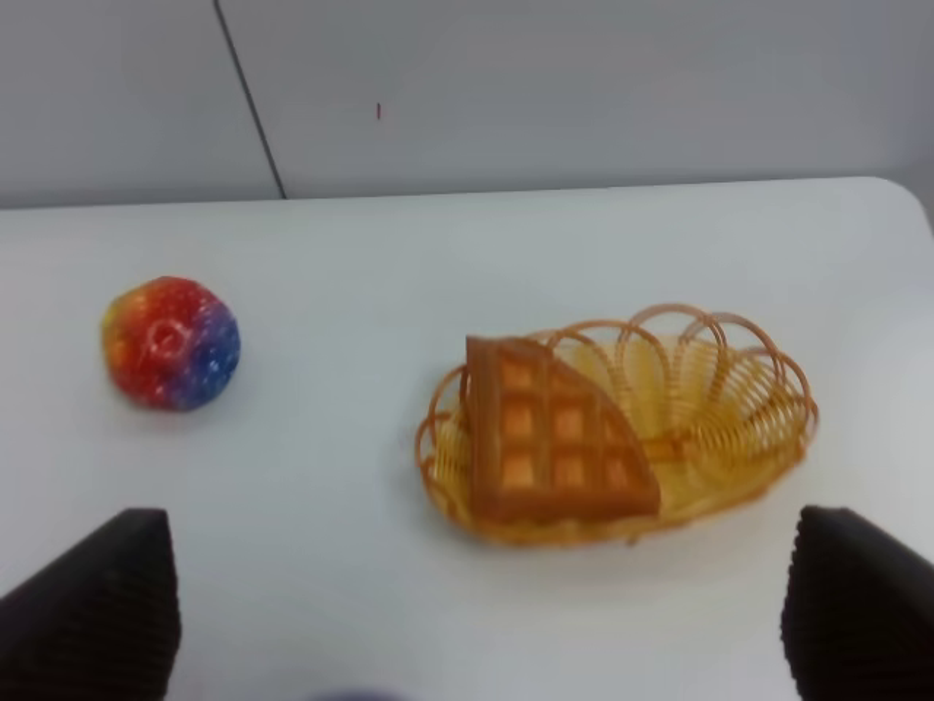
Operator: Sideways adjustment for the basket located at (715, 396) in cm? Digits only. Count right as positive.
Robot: 12.7
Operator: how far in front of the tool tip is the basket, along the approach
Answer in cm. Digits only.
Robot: 29.1
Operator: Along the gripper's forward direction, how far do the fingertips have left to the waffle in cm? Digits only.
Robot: 23.5
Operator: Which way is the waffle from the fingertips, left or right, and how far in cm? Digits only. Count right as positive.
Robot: 3.9
